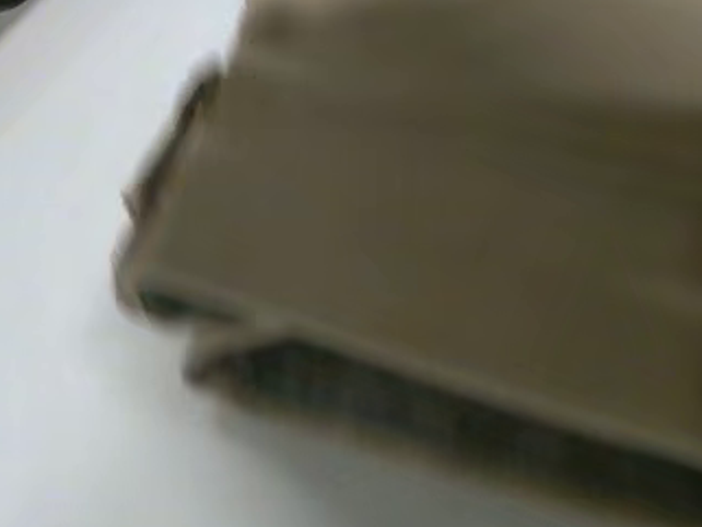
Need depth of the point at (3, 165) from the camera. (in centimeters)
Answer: 40.9cm
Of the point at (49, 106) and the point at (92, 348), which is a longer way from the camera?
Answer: The point at (49, 106)
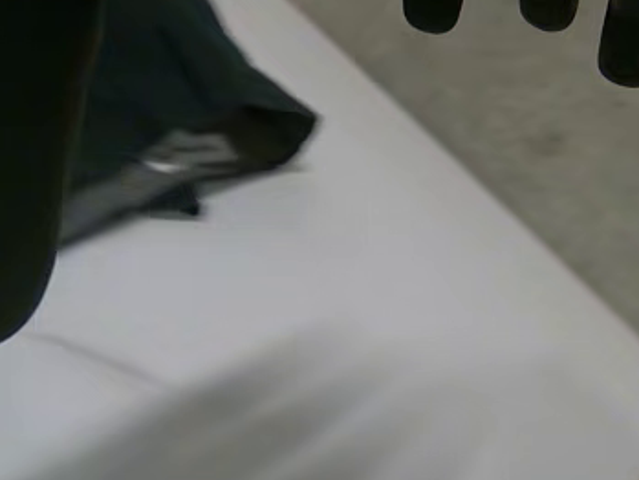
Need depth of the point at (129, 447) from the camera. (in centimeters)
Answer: 22.7cm
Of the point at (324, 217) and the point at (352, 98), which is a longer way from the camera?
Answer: The point at (352, 98)
